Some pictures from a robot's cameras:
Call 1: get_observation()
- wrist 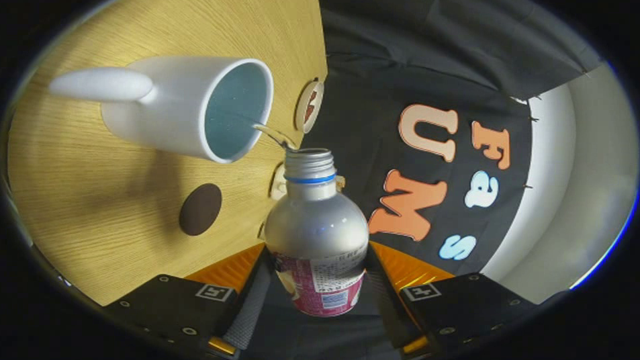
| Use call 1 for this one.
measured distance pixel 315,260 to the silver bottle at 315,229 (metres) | 0.021 |
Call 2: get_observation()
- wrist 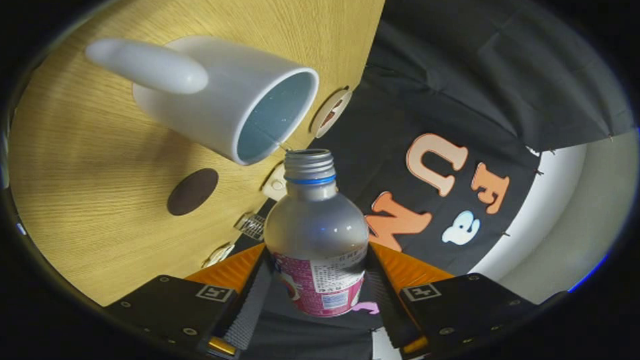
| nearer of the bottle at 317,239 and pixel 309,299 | bottle at 317,239 |
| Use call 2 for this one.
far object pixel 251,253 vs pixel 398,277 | pixel 251,253 |
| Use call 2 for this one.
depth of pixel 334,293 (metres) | 0.127 |
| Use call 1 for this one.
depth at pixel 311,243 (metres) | 0.111 |
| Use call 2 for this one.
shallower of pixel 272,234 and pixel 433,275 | pixel 433,275 |
